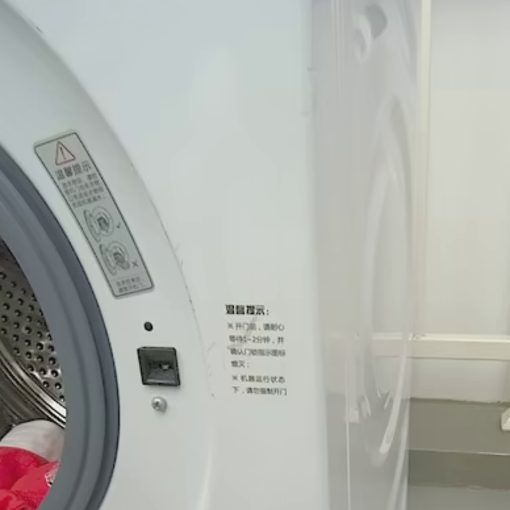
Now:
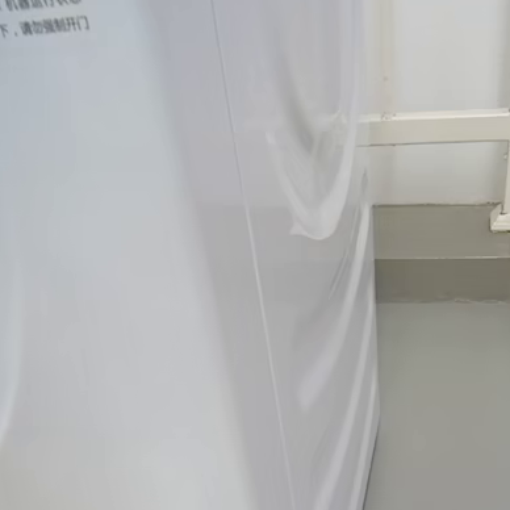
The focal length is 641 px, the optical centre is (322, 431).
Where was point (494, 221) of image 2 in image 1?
[505, 422]
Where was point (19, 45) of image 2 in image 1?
[243, 396]
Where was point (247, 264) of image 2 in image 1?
[345, 506]
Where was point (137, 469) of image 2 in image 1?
out of view
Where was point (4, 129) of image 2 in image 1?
[221, 432]
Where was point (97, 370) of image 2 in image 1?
out of view
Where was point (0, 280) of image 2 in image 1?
[184, 505]
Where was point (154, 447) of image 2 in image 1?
out of view
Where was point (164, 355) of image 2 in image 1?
out of view
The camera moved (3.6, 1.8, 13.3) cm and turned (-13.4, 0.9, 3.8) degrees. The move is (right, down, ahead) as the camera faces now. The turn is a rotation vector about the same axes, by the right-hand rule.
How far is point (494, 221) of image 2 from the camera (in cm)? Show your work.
Match in image 1: (505, 422)
Lens distortion: small
Without the rotation = (505, 422) rotated by (13.4, -0.9, -3.8) degrees = (494, 257)
Disparity in y = 257 - 221 = 36 px
Pixels from centre = 257 - 431 = -174 px
Depth = (focal length * move down - pixels from centre * move ahead) / disparity = (641 * 1.8 - (-174) * 13.3) / 36 = (1153.8 - (-2314.2)) / 36 = 3468 / 36 = 96.3 cm
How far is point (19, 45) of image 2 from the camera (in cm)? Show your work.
Match in image 1: (243, 396)
Lens distortion: too large to triangulate
Estimated depth ≈ 17.5 cm
